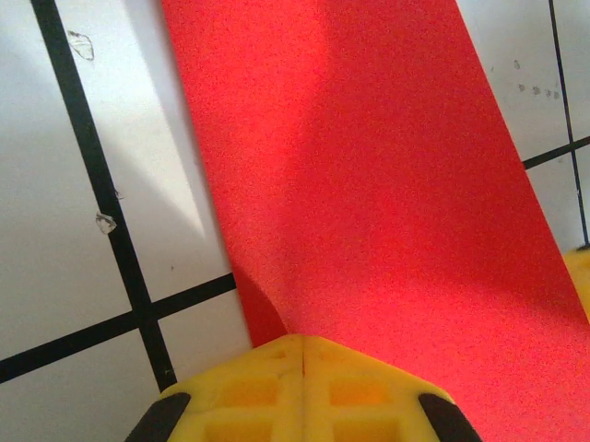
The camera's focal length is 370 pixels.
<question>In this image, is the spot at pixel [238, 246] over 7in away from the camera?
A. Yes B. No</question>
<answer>B</answer>
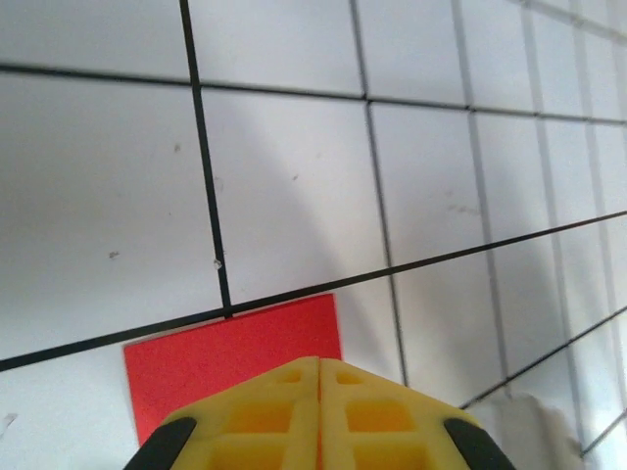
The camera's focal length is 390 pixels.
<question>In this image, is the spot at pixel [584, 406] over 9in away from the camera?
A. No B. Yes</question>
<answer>B</answer>
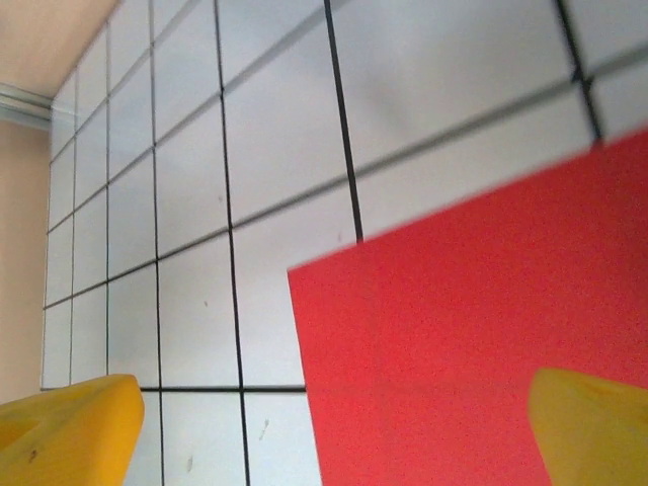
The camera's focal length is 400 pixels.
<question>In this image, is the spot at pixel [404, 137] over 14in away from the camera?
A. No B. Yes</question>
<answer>A</answer>
